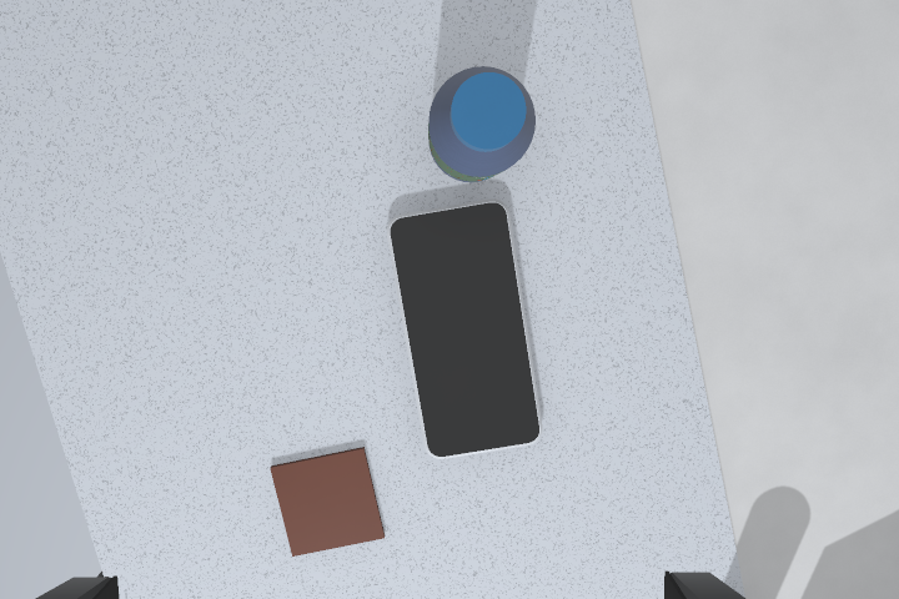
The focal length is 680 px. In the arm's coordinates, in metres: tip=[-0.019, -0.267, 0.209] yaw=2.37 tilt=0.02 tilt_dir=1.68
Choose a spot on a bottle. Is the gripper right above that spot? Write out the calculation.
Bottle: pixel (480, 124)
Where the gripper would land: (415, 324)
Error right in the picture ≈ 0.030 m
Error up in the picture ≈ 0.097 m
Picture right, in the arm's axes = (cos(yaw), sin(yaw)) = (cos(2.37), sin(2.37)) = (-0.717, 0.697)
Picture up, in the arm's axes = (-sin(yaw), cos(yaw)) = (-0.697, -0.717)
Move = error right × picture right + error up × picture up = 0.030 × (-0.717, 0.697) + 0.097 × (-0.697, -0.717) = (-0.089, -0.049) m
Goal = tip + move = (-0.019, -0.267) + (-0.089, -0.049) = (-0.108, -0.316) m
Length of the move = √((-0.089)² + (-0.049)²) = 0.102 m
Lined up (within 0.02 m)? 0.102 ≥ 0.02, so no
